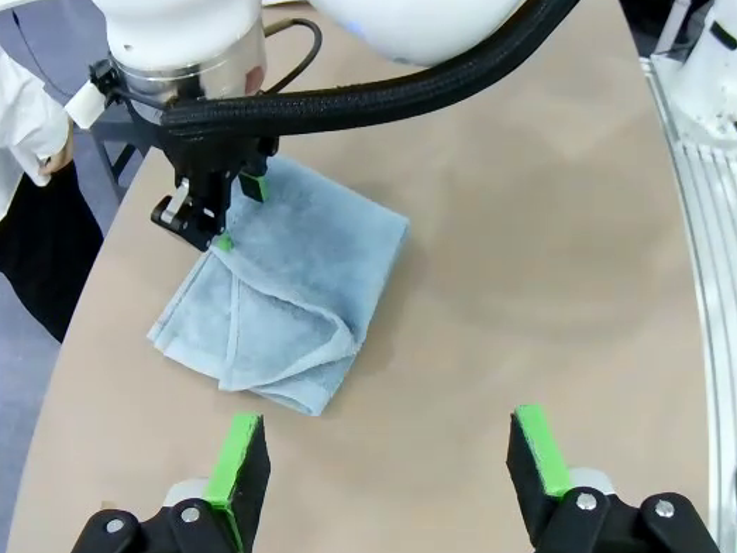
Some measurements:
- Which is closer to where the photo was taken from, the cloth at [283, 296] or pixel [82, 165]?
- the cloth at [283, 296]
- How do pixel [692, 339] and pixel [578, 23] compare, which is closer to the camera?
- pixel [692, 339]
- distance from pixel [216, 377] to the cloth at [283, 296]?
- 8.8 cm
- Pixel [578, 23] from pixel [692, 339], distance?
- 50.4 cm
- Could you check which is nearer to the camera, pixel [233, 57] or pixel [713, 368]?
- pixel [233, 57]
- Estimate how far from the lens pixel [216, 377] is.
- 40.6 cm
